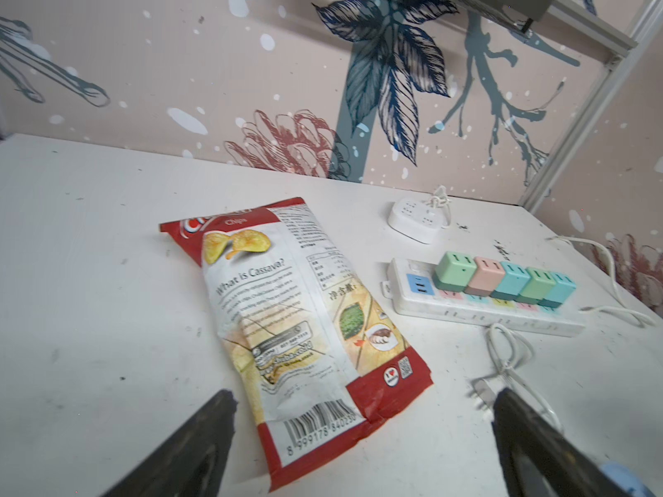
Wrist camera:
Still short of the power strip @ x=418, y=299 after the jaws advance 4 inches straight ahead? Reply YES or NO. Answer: YES
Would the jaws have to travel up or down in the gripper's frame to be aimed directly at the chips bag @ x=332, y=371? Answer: Down
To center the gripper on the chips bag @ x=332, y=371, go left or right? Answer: Left
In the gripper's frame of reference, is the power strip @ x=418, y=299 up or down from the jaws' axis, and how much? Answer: Down: 5.1 inches
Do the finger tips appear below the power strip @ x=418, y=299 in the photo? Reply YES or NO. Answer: YES
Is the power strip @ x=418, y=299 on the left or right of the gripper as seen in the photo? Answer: Right
